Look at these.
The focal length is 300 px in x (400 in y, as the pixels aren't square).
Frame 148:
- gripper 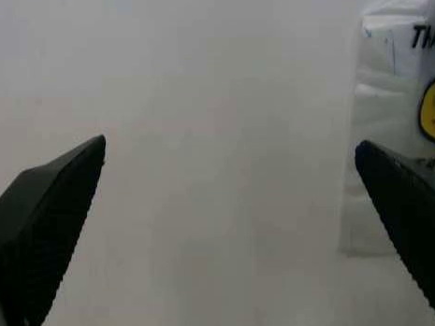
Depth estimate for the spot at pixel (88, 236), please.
49.5 cm.

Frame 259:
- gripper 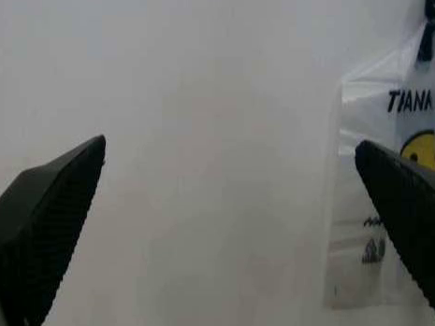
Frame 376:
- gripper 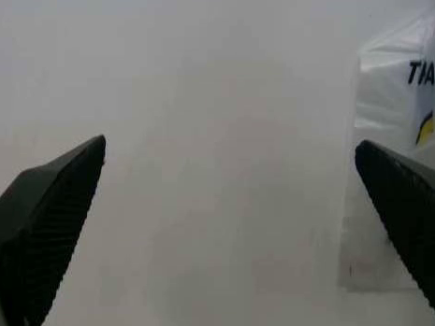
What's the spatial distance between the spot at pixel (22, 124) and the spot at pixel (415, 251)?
49.9 cm.

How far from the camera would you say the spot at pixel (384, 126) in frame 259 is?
47.4 cm.

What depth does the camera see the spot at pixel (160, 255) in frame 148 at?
50.9 cm.

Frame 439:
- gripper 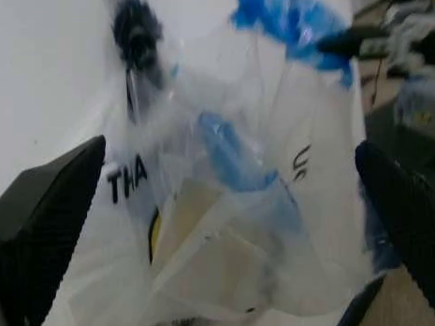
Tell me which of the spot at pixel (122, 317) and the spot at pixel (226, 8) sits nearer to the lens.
The spot at pixel (122, 317).

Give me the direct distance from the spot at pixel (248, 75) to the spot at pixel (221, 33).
6.5 cm.

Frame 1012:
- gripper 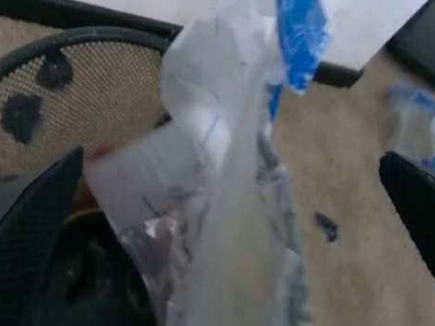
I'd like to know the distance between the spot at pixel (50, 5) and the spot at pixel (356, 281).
65.7 cm.

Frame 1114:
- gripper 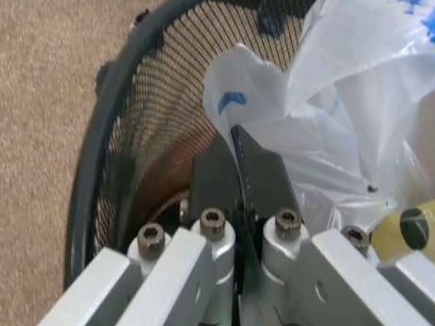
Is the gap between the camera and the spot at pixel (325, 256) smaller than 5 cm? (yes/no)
No.

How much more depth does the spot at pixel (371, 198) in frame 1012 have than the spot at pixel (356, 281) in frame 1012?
10.4 cm.

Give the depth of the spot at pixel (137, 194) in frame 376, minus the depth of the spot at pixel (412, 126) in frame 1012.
-28.1 cm.

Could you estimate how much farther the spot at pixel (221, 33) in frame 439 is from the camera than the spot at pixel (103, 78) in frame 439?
10.4 cm.

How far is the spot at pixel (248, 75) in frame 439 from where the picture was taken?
46.9 cm.

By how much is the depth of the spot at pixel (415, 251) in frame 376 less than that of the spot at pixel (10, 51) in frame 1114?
26.7 cm.

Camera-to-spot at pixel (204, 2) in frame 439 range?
41.4 cm.

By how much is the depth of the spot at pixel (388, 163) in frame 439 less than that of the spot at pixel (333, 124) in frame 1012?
63.5 cm.

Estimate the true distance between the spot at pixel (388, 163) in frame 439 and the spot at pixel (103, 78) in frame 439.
30.2 cm.

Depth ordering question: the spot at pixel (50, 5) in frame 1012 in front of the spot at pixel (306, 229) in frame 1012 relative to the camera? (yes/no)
Yes.

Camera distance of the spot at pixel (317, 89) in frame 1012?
76.1 cm.

